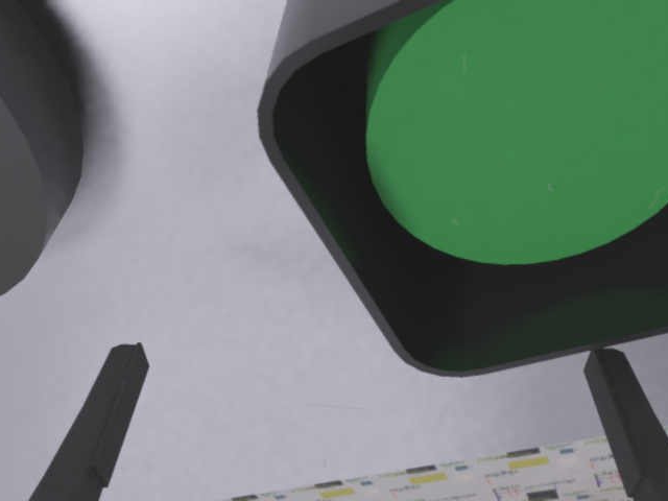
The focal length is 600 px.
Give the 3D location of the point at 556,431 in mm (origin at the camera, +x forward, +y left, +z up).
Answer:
(238, -89, -72)

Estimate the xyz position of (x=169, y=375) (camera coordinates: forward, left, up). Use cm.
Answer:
(22.3, 6.1, -4.6)

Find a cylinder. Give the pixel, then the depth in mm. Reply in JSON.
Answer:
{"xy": [540, 120], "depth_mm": 98}

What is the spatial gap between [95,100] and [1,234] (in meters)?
0.039

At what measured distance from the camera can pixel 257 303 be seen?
0.634ft

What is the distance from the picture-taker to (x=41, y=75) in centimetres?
13.2

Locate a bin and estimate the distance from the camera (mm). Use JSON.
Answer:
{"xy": [546, 303], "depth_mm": 121}

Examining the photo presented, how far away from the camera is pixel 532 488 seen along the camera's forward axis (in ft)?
7.129

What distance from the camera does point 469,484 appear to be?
7.128 ft

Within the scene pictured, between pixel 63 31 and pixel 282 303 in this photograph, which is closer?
pixel 63 31

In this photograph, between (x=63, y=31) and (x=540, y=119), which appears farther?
(x=63, y=31)

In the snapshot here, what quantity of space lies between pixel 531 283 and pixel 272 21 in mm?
79

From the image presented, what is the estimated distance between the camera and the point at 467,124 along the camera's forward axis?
9.9cm

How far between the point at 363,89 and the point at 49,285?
12.2 cm

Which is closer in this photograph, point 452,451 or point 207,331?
point 207,331

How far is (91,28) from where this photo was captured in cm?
13.3

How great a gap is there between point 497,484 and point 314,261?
7.339 ft

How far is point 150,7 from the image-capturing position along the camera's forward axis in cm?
12.9

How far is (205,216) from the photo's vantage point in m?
0.169
